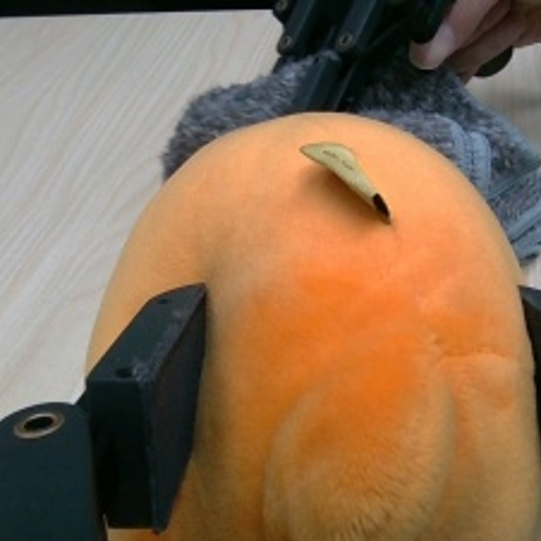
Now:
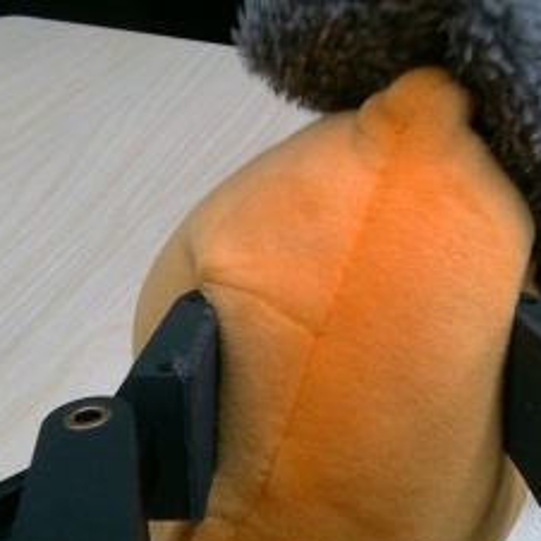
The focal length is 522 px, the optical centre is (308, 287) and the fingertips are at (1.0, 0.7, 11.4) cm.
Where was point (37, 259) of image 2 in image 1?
out of view
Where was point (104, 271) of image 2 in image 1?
[61, 245]
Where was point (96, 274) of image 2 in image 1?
[54, 249]
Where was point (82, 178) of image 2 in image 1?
[23, 163]
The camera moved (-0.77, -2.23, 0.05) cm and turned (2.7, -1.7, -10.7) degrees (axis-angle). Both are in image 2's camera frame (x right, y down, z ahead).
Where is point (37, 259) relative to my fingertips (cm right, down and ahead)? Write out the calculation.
Same point in image 1: out of view, so can't triangulate
Depth by eye: about 26.9 cm
Right of the camera = (x - centre x) * depth / focal length = (37 - 308) * 26.9 / 522 = -14.0 cm
Down from the camera = (y - centre y) * depth / focal length = (259 - 287) * 26.9 / 522 = -1.4 cm
Offset = (right, down, depth) - fingertips = (-14.0, -1.4, 26.9) - (1.0, 0.7, 11.4) = (-15.0, -2.1, 15.5) cm
Between the fingers? no
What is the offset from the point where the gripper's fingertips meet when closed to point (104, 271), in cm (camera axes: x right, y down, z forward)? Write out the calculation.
Same point in image 1: (61, 245)
Lens distortion: small
With the camera's turn undone = (61, 245) rotated by (-2.7, 1.7, 10.7) degrees = (90, 227)
Shift in y = 227 - 271 = -44 px
Pixels from centre = 227 - 287 = -60 px
Depth = (focal length * move down - pixels from centre * move ahead) / shift = (522 * (-2.23) - (-60) * 0.05) / (-44) = (-1164.06 - (-3)) / (-44) = -1161.06 / (-44) = 26.4 cm
Right of the camera = (x - centre x) * depth / focal length = (104 - 308) * 26.4 / 522 = -10.3 cm
Down from the camera = (y - centre y) * depth / focal length = (271 - 287) * 26.4 / 522 = -0.8 cm
Offset = (right, down, depth) - fingertips = (-10.3, -0.8, 26.4) - (1.0, 0.7, 11.4) = (-11.3, -1.5, 15.0) cm
Between the fingers? no
